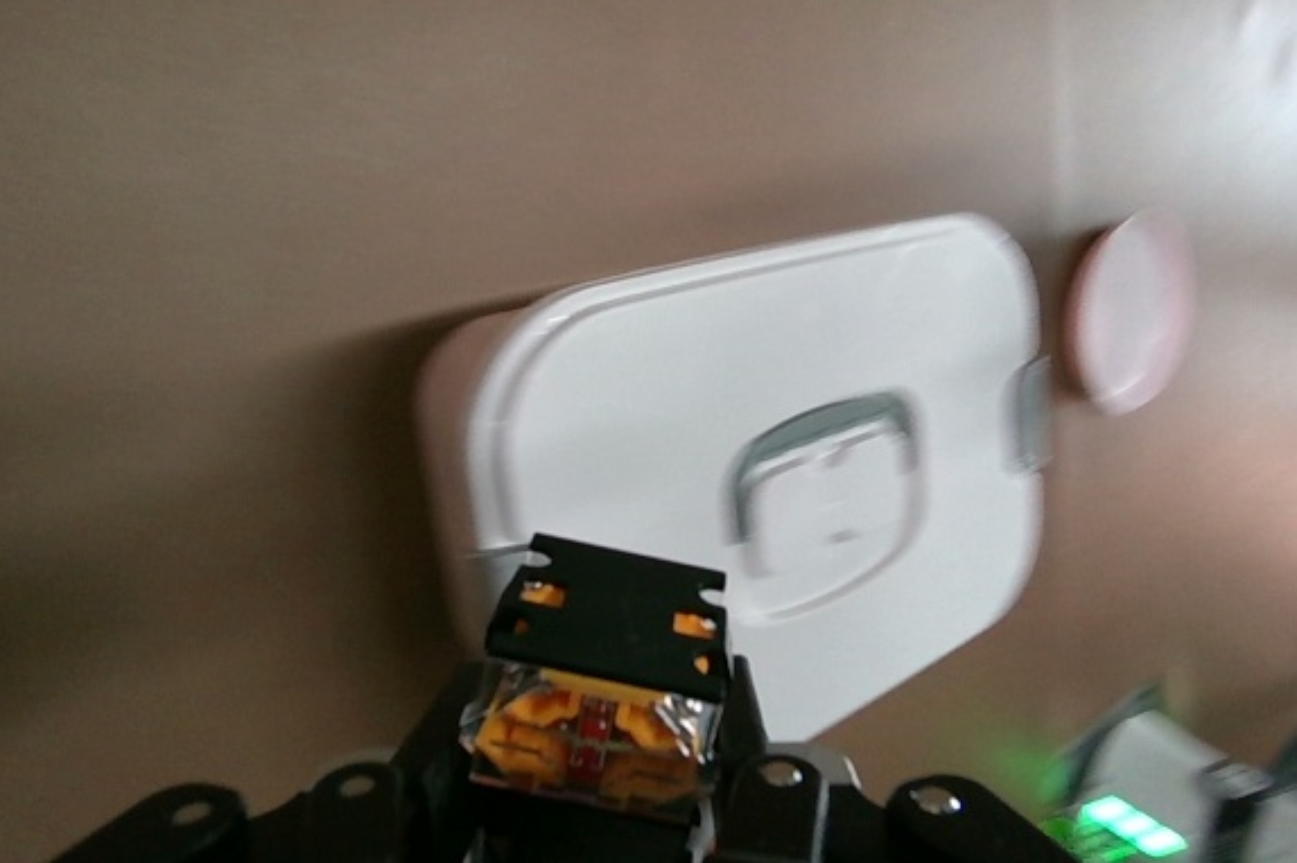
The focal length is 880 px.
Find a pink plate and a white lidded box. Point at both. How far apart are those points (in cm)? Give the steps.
Pink plate: pixel (1130, 308), depth: about 83.3 cm
White lidded box: pixel (672, 414), depth: about 35.3 cm
Gap across the image: about 45.5 cm
Depth gap = 83.3 - 35.3 = 48.0 cm
Straight-line distance = sqrt(gap across the image^2 + depth gap^2) = sqrt(45.5^2 + 48.0^2) = 66.1 cm
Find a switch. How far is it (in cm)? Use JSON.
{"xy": [597, 730], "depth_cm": 12.4}
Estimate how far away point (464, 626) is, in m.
0.463
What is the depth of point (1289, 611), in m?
1.191
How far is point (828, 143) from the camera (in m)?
0.592
